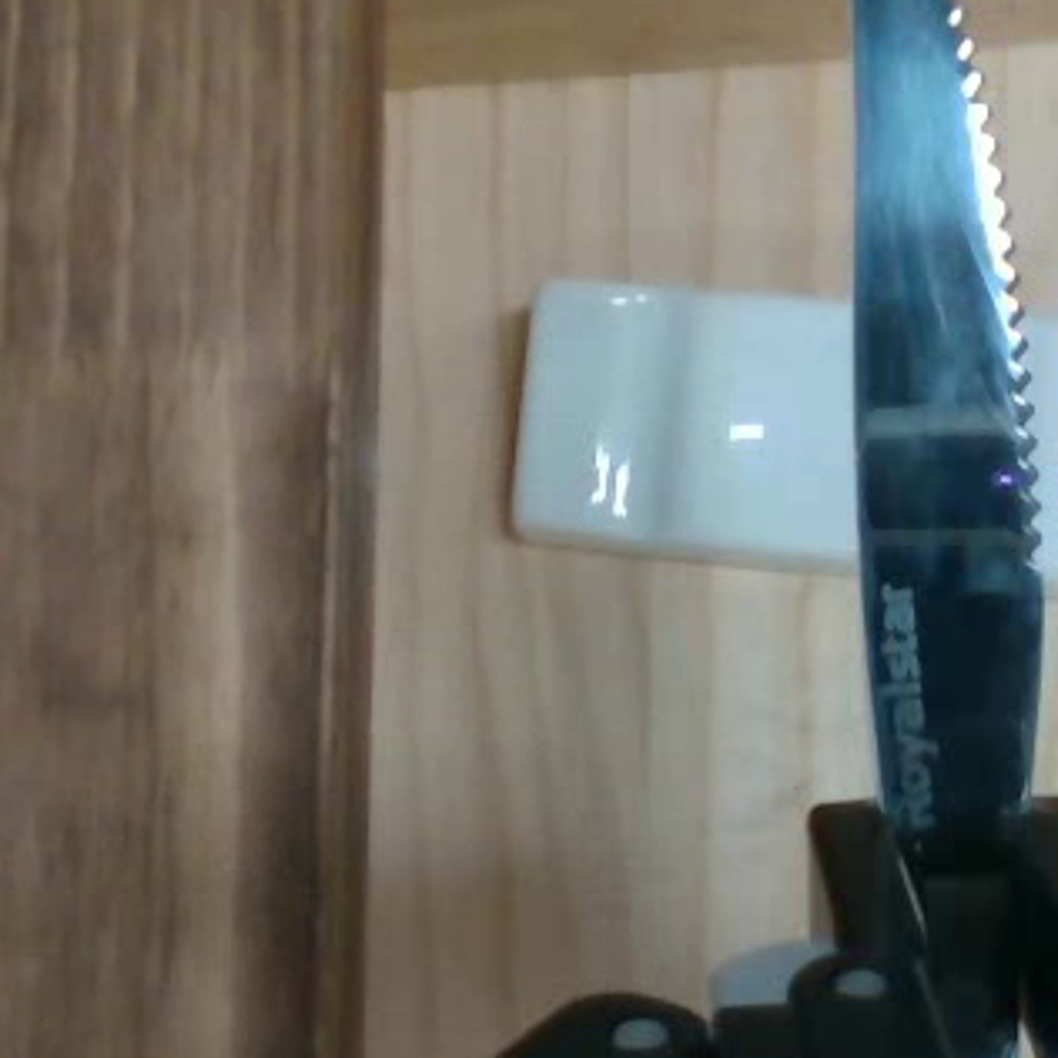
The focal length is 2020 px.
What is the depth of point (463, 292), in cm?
36.1
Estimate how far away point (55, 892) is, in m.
0.247
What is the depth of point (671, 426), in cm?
33.5
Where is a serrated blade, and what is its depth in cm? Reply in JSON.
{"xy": [942, 517], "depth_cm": 18.0}
